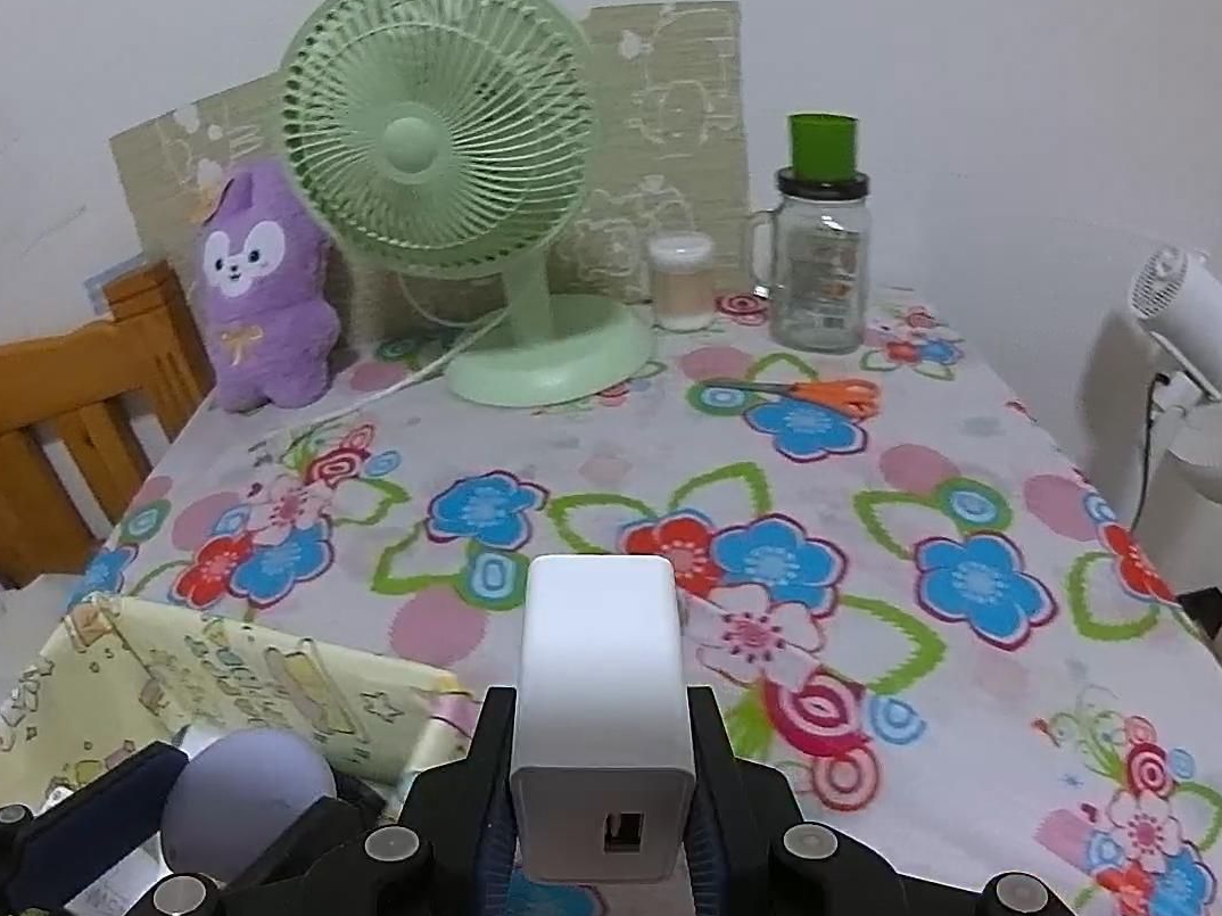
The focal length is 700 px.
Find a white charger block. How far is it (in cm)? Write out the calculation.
Location: (601, 687)
Endpoints: (513, 720), (691, 720)
Size in pixels = 691 - 513 = 178 px
Actual size ≈ 2.5 cm
Distance from the camera = focal length * actual size / size in pixels = 700 * 2.5 / 178 = 9.8 cm
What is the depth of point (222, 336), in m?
0.528
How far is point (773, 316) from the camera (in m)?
0.537
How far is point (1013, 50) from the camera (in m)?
0.461
